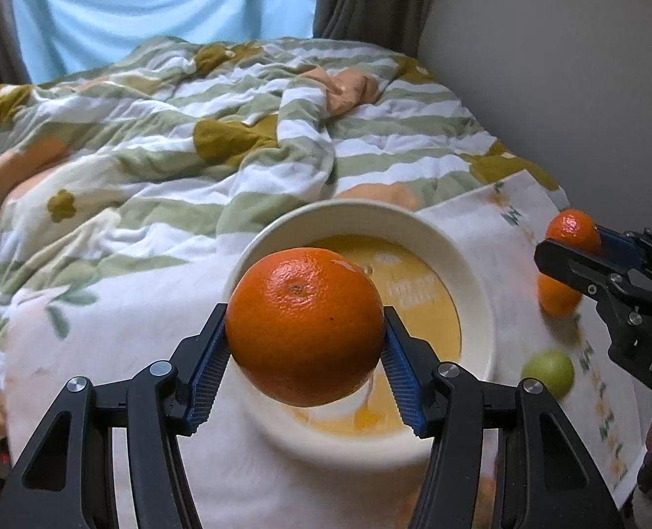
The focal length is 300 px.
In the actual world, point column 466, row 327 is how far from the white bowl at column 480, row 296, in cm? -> 2.7
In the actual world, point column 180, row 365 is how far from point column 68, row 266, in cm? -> 51.6
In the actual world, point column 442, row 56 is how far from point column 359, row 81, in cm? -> 55.5
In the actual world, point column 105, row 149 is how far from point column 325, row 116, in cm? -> 50.4
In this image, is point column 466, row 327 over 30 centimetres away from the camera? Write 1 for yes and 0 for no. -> 0
